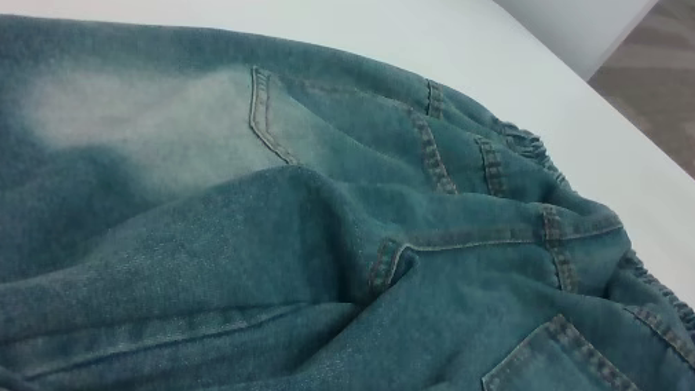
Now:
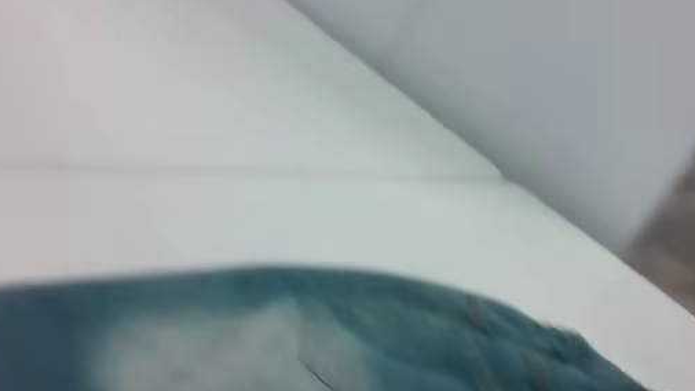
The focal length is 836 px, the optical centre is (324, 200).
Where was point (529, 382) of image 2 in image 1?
[480, 170]
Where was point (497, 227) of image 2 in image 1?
[465, 33]
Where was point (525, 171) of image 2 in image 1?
out of view
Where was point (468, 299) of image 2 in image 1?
[427, 88]
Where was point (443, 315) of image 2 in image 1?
[400, 100]
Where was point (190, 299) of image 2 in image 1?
[132, 52]
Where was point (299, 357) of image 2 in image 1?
[245, 120]
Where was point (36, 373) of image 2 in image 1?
out of view
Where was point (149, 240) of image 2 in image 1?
out of view
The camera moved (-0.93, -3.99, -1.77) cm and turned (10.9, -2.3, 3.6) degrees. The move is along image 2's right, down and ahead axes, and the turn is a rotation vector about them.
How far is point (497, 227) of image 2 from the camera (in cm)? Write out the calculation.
Match in image 1: (465, 33)
Lens distortion: small
Corrected for the turn = (465, 33) rotated by (-10.9, 2.3, -3.6) degrees = (491, 184)
Parallax in y = 184 − 227 = -43 px
Pixels from centre = 184 − 200 = -16 px
Depth = (focal length × move down − pixels from centre × move ahead) ÷ parallax = (836 × (-3.99) − (-16) × (-1.77)) ÷ (-43) = (-3335.64 − 28.32) ÷ (-43) = -3363.96 ÷ (-43) = 78.2 cm
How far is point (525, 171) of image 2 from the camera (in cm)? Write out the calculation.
Match in image 1: out of view, so can't triangulate
Depth by eye ≈ 102.4 cm
